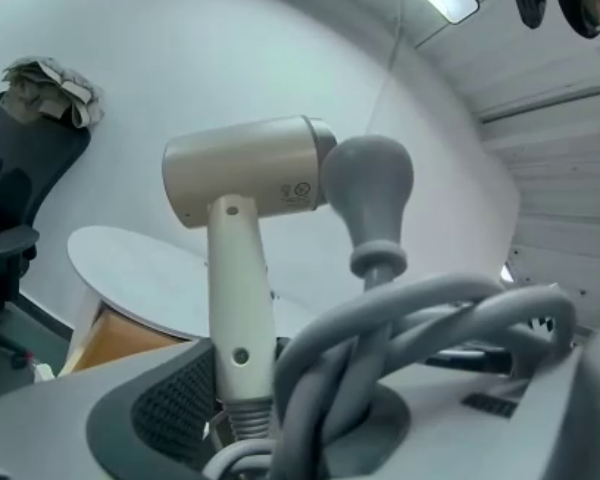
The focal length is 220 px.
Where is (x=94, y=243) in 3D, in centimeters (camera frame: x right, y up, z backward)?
(-47.5, -1.2, -37.9)

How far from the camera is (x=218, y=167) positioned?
0.11 metres

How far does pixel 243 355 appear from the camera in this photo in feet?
0.31

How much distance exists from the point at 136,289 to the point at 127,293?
0.03m

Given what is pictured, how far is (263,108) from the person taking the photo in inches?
35.46

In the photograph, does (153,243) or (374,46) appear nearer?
(153,243)

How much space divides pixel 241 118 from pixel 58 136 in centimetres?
75.4

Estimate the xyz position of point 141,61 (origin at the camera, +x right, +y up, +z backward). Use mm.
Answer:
(-660, 827, -657)

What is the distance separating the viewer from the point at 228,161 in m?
0.11

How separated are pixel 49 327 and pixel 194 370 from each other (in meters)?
1.33

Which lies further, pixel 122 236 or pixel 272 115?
pixel 272 115

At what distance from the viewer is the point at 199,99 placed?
0.79 m

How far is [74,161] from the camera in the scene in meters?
0.51

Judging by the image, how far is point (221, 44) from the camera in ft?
2.58

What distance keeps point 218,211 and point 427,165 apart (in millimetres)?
1530

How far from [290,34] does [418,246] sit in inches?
54.08

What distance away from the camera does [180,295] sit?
43.8 centimetres

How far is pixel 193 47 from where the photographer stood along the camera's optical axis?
0.74 meters

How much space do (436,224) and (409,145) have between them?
20.45 inches

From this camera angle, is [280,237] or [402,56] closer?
[280,237]

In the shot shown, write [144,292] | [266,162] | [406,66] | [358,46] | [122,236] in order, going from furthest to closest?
[406,66] > [358,46] > [122,236] > [144,292] > [266,162]

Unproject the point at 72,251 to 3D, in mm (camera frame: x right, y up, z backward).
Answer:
(-435, -26, -288)

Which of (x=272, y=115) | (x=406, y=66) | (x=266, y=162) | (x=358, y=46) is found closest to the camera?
(x=266, y=162)
